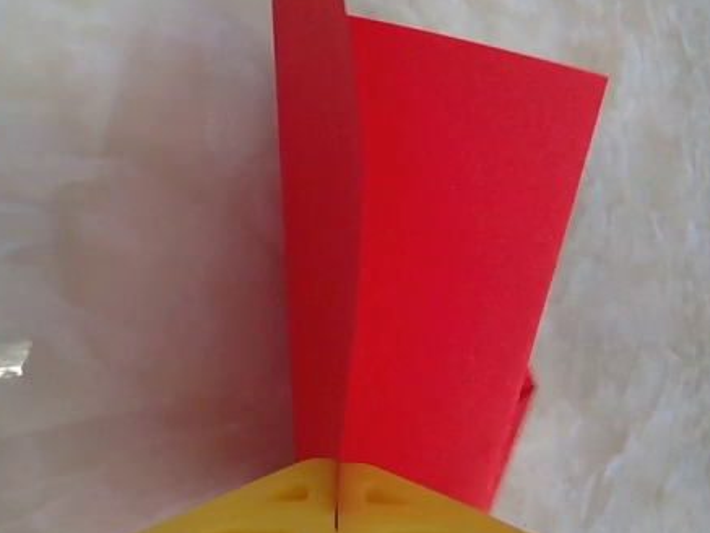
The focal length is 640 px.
point-to-point distance the paper plane at (426,239)–the point at (340,408) (centimetres): 3
distance camera to the paper plane at (426,239) (centimetres): 12
measured depth of the point at (662,208) (centimetres): 32
the point at (177,64) distance from lens (centimetres): 13
sensor-to-point at (442,447) distance (centimetres): 13
straight-line distance the point at (442,447) to the point at (192,309) (centimetres): 6
depth order the point at (614,402) vs the point at (116,475) - farther: point at (614,402)
the point at (340,408) depth (from camera) (centimetres): 12
